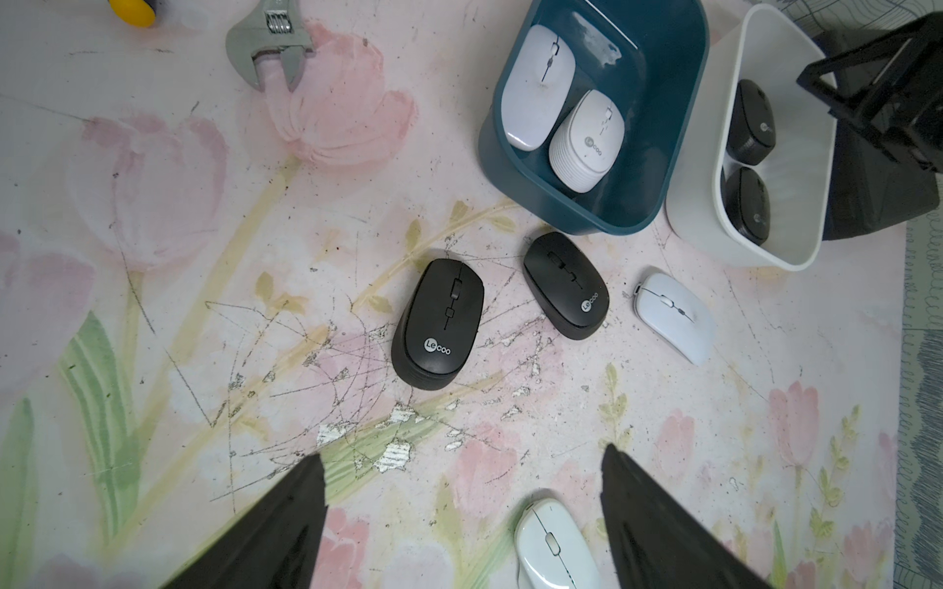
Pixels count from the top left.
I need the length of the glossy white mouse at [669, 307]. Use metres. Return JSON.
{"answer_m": 0.100}

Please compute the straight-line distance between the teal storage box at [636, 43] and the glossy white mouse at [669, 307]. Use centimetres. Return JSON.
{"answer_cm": 26.3}

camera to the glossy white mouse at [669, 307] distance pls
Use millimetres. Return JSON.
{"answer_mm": 330}

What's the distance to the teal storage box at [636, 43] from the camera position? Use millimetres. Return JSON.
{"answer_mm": 350}

